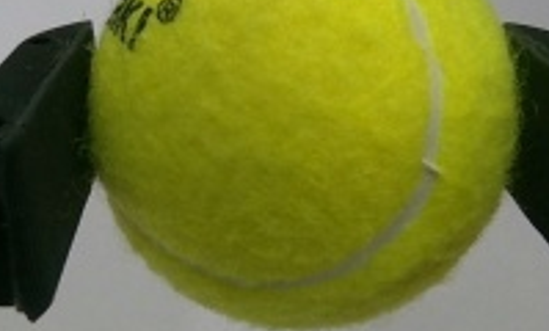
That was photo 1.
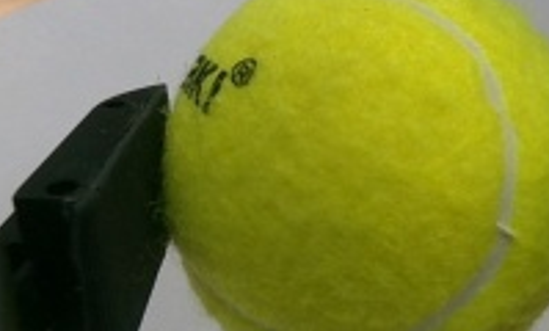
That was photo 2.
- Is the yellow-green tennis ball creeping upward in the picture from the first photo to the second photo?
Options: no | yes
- no
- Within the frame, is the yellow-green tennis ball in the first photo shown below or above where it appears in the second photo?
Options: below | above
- above
